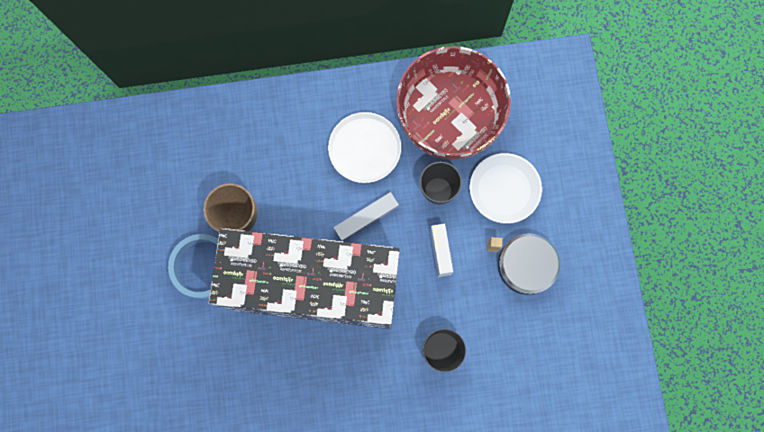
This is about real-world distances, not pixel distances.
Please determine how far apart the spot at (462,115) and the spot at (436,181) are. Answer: ~11 centimeters
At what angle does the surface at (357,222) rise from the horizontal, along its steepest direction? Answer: ~1°
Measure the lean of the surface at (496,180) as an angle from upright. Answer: ~90°
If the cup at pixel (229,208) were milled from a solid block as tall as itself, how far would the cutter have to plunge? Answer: ~7 centimeters
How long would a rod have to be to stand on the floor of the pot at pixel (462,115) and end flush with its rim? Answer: ~6 centimeters
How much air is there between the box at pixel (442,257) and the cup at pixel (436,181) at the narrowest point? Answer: ~3 centimeters
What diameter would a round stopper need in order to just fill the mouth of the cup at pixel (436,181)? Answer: ~6 centimeters
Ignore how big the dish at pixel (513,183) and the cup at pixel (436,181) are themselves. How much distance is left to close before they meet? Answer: ~2 centimeters
